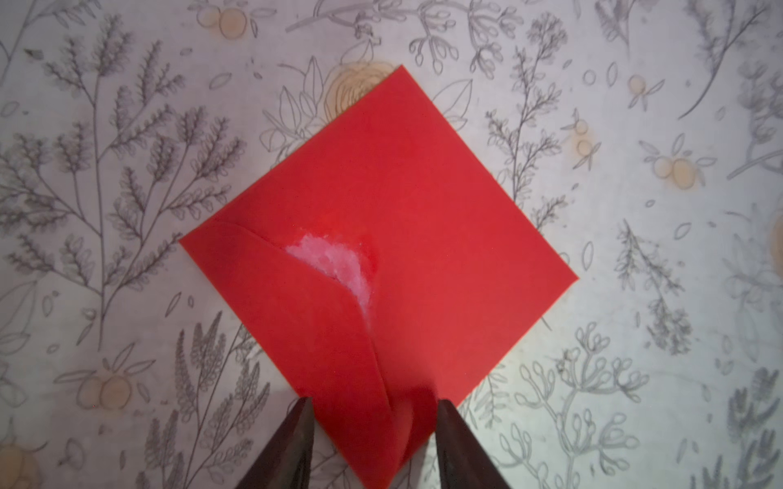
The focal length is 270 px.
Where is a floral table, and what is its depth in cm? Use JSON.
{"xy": [127, 127], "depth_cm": 9.6}
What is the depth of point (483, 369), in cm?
9.7
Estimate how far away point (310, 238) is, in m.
0.096
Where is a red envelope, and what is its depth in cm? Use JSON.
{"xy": [423, 202], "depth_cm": 10.1}
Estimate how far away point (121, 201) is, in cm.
9.3
